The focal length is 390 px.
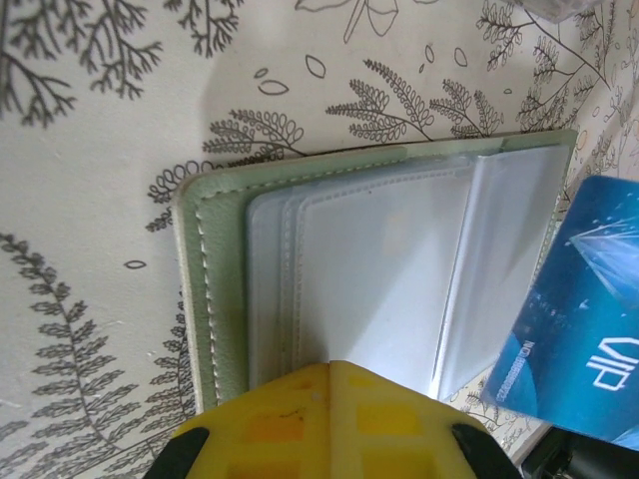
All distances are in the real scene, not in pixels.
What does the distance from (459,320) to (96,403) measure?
0.365ft

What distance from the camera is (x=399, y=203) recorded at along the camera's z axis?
0.09 meters

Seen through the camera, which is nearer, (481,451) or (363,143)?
(481,451)

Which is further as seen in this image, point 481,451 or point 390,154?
point 390,154

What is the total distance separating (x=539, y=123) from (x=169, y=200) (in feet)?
0.44

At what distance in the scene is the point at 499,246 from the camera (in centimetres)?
13.8

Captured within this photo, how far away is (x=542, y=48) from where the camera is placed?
125mm

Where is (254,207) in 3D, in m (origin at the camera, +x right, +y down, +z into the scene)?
(-0.012, -0.006, 0.069)

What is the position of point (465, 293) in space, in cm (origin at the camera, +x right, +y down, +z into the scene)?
(4.9, 1.8, 13.2)

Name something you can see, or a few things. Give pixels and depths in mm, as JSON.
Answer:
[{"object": "holder", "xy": [215, 299], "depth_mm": 72}]

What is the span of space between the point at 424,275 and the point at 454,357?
0.05 m

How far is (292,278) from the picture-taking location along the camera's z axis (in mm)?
79

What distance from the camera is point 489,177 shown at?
11.7 centimetres

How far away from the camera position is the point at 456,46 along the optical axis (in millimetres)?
98

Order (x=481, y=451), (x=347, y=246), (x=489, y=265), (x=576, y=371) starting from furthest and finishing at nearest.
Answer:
1. (x=489, y=265)
2. (x=576, y=371)
3. (x=347, y=246)
4. (x=481, y=451)

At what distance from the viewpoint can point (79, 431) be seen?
69mm

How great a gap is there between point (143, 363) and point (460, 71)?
103 mm

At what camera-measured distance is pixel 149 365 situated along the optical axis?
0.242ft
